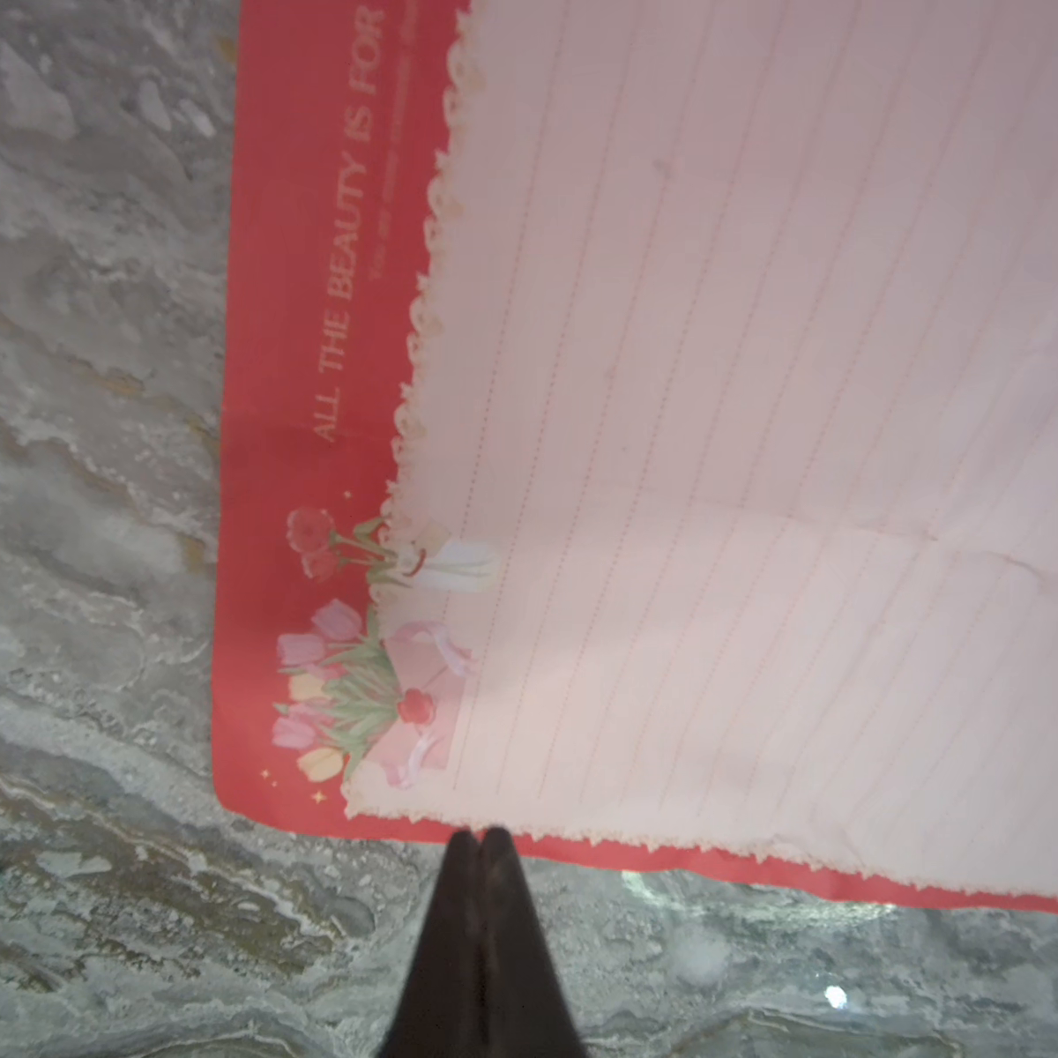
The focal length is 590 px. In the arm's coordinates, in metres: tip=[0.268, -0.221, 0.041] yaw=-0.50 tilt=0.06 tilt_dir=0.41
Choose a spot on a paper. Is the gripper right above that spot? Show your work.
Paper: at (819, 567)
Where the gripper would land: (476, 717)
Offset right in the picture ≈ 0.065 m
Offset up in the picture ≈ 0.032 m
Picture right, in the arm's axes = (cos(yaw), sin(yaw)) = (cos(-0.50), sin(-0.50)) = (0.878, -0.479)
Picture up, in the arm's axes = (-sin(yaw), cos(yaw)) = (0.479, 0.878)
Move = offset right × picture right + offset up × picture up = 0.065 × (0.878, -0.479) + 0.032 × (0.479, 0.878) = (0.072, -0.003) m
New position = tip + move = (0.268, -0.221) + (0.072, -0.003) = (0.340, -0.224) m
Distance to move = √(0.072² + (-0.003)²) = 0.072 m
Lined up (within 0.02 m)? 0.072 ≥ 0.02, so no
